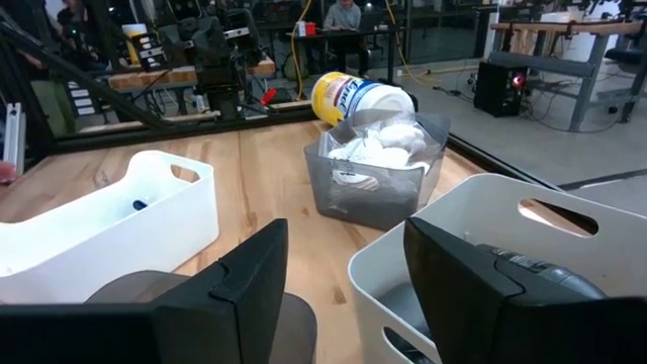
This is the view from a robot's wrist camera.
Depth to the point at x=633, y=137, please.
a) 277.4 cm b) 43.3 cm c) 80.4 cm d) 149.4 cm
a
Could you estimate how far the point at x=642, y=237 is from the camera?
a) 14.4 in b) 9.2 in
b
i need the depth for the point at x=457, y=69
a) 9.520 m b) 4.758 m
b
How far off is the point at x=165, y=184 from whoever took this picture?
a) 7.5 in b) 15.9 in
b
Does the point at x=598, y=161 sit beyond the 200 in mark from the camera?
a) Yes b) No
b
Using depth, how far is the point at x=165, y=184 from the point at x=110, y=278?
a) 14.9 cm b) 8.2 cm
a
